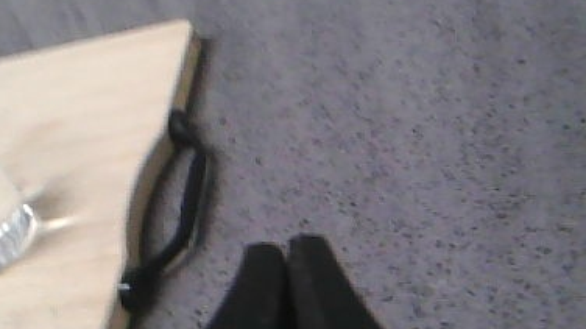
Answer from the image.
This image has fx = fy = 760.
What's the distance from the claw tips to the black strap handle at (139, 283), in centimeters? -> 19.5
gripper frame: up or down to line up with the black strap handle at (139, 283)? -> down
